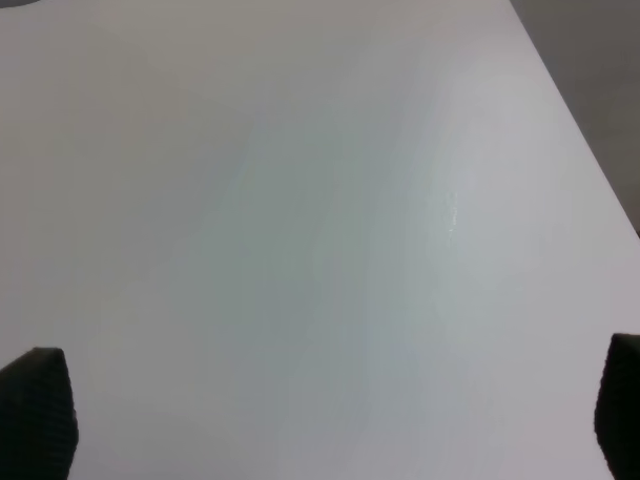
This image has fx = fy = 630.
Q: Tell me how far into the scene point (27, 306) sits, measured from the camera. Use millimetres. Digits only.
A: 381
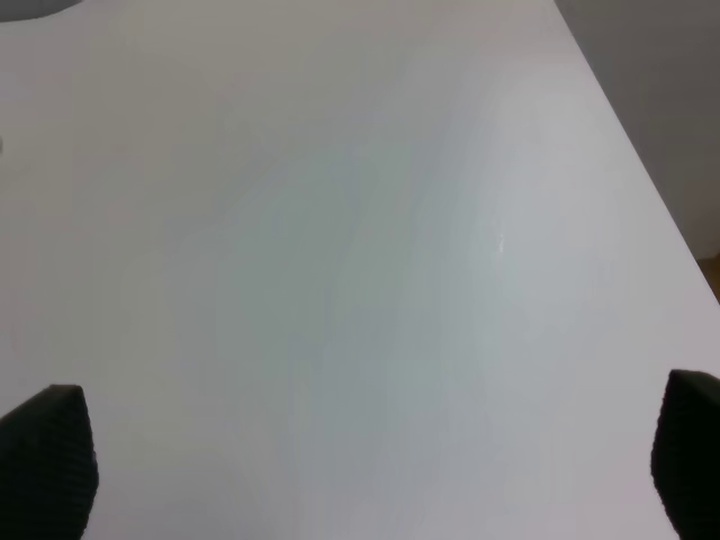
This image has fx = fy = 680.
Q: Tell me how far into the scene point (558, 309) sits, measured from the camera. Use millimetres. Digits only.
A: 389
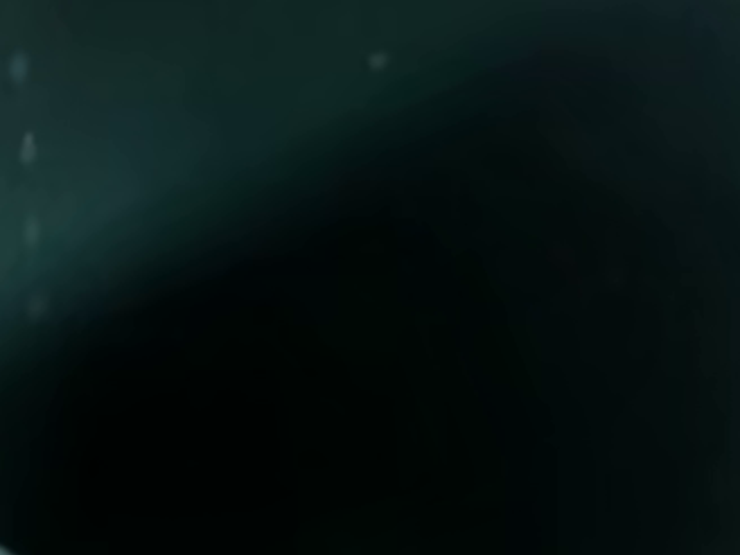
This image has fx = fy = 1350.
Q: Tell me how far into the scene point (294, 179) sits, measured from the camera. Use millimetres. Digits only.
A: 129
